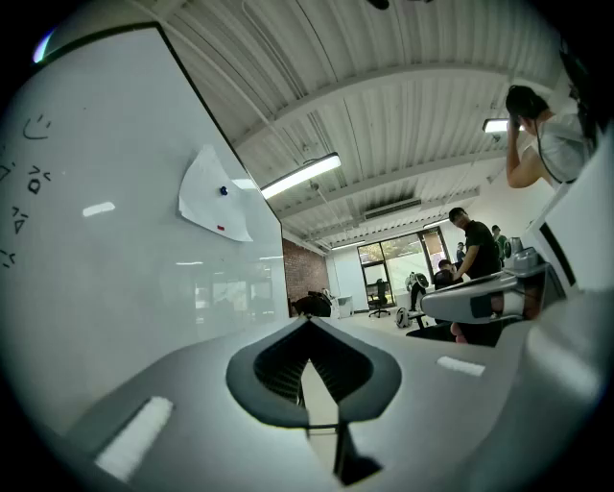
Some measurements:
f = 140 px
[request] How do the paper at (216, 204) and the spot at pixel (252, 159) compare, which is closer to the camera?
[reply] the paper at (216, 204)
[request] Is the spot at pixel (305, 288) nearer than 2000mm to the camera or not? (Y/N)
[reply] N
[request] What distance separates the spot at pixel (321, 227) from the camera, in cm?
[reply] 411.7cm
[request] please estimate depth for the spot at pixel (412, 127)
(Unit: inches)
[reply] 53.0in
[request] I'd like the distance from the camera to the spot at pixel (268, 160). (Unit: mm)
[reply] 1825mm
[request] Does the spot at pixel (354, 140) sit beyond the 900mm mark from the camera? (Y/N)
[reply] Y
